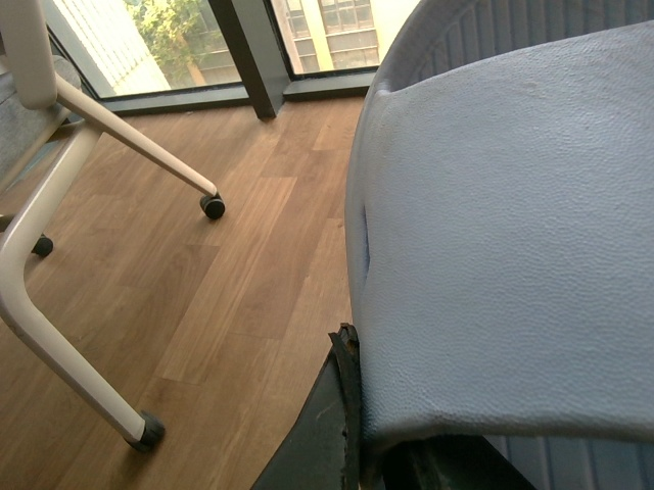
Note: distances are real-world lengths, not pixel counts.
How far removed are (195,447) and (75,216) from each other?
2.742ft

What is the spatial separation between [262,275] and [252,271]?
0.03 metres

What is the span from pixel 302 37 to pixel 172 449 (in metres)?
1.15

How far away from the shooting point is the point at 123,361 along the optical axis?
2.466 feet

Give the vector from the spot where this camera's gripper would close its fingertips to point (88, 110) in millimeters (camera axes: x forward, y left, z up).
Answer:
(482, 353, 224)

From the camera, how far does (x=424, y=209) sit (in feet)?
0.23

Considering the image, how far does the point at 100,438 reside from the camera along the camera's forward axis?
0.67 metres

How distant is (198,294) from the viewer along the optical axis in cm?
81.0

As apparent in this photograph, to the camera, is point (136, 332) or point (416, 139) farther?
point (136, 332)

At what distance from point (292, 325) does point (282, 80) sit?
2.638 ft

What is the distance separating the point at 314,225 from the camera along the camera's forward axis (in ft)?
2.80

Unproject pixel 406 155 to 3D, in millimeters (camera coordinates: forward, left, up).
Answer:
(80, -16, 19)

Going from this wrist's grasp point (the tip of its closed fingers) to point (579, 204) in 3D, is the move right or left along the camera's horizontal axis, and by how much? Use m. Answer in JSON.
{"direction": "right", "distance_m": 0.028}

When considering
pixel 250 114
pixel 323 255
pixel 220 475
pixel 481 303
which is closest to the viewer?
pixel 481 303

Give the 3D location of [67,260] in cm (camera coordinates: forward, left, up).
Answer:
(100.9, 64.5, -2.5)

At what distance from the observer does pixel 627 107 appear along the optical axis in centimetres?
6.3

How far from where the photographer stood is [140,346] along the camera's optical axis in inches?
30.14

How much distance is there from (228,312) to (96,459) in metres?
0.31

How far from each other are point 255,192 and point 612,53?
949 mm

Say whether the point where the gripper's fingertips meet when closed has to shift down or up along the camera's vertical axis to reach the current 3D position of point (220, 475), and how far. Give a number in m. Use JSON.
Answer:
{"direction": "down", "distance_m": 0.299}

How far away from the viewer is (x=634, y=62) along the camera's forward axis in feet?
0.22

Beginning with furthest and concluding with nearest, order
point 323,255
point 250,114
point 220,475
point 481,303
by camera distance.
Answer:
point 250,114, point 323,255, point 220,475, point 481,303

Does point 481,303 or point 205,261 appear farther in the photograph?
point 205,261

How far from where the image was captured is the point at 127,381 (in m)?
0.72

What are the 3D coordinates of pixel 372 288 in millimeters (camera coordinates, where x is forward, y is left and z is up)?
(78, -9, -7)

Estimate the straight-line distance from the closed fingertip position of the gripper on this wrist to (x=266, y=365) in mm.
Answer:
602

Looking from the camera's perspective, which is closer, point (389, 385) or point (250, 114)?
point (389, 385)
